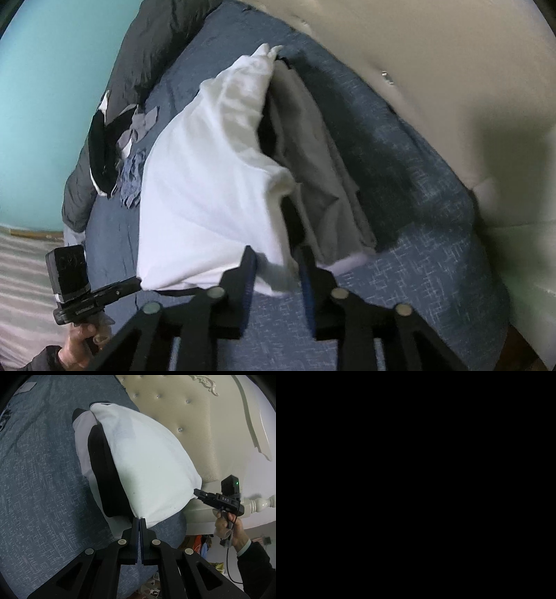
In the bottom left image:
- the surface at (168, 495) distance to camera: 6.8 inches.
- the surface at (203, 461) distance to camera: 13.1 inches.
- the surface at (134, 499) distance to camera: 5.7 inches.
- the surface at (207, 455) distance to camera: 12.4 inches.
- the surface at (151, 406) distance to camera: 16.1 inches.
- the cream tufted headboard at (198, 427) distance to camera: 12.0 inches.
